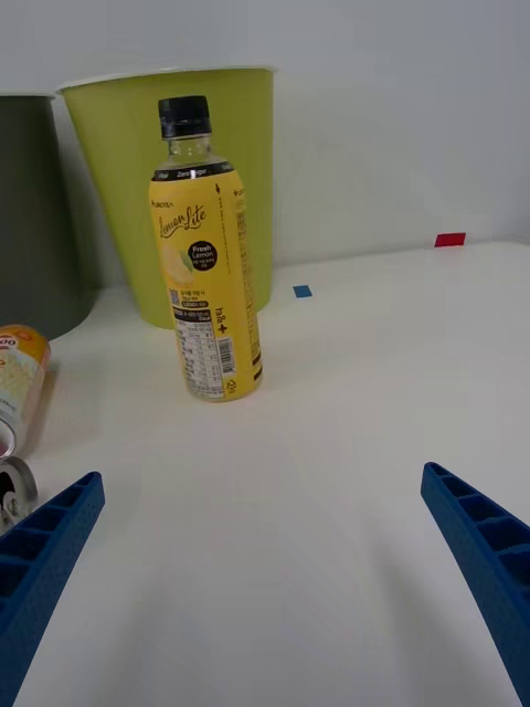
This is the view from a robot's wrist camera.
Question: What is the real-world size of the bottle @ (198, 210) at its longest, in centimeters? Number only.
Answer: 20.4

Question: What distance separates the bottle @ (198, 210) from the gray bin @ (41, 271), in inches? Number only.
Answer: 9.7

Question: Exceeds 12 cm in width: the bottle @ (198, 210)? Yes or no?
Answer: no

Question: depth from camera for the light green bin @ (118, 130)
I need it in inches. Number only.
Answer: 14.1

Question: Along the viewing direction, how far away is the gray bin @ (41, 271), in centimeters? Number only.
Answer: 43.1

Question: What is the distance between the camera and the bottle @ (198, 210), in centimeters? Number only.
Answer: 26.4

